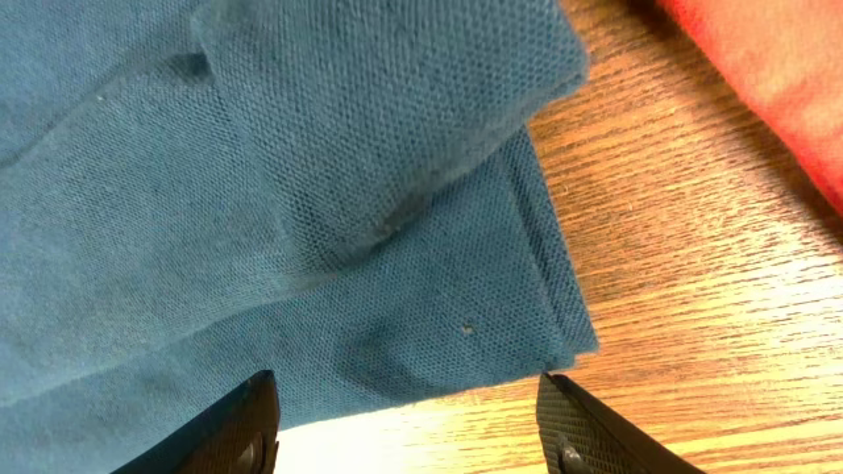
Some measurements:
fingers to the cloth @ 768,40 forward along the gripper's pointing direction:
0.7 cm
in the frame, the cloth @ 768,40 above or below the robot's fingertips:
Above
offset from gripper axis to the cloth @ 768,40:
Right by 5.9 cm, up by 7.2 cm
